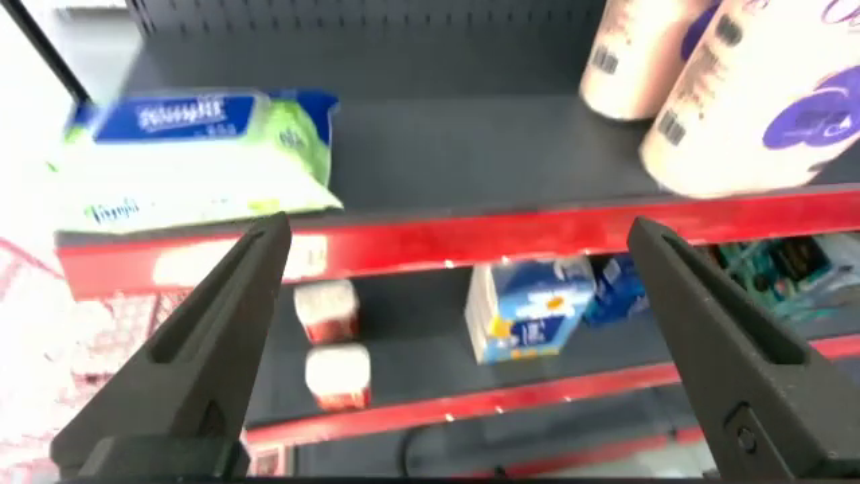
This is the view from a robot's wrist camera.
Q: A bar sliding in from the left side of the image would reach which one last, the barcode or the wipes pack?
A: The barcode.
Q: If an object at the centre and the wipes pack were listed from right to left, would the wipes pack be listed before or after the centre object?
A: After.
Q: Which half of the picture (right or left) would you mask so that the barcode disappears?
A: Right.
